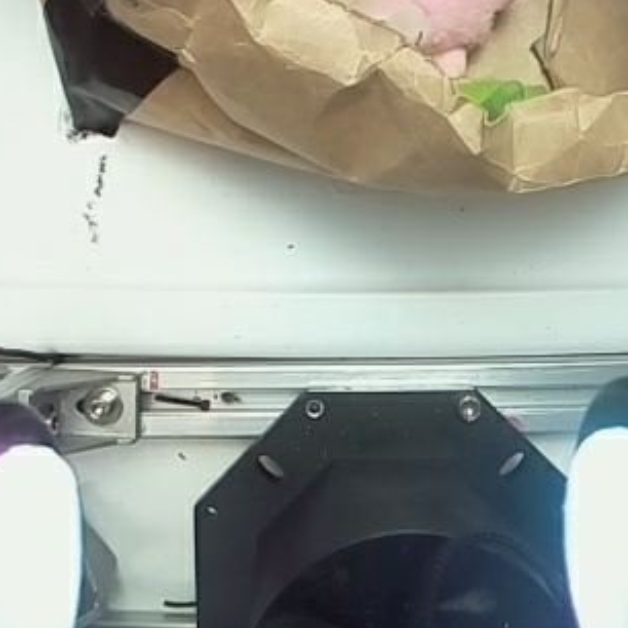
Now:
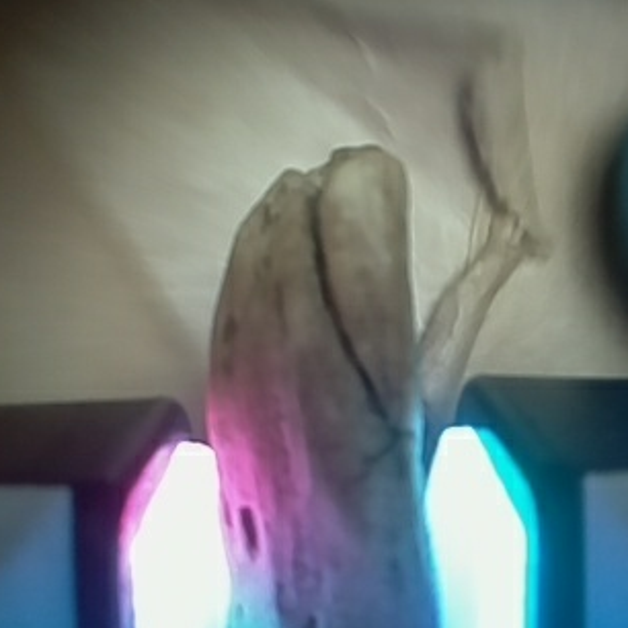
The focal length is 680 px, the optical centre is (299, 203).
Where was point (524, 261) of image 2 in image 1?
out of view
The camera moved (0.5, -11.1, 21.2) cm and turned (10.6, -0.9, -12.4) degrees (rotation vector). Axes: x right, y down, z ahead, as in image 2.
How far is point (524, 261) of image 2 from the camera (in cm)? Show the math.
In image 1: out of view, so can't triangulate
Estimated depth ≈ 9.0 cm
